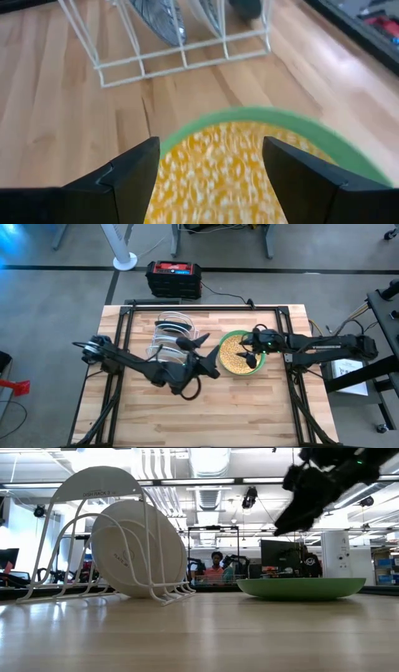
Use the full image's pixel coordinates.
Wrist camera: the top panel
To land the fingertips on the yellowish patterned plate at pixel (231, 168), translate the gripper 2.7cm right, 8.6cm down and 9.5cm forward.
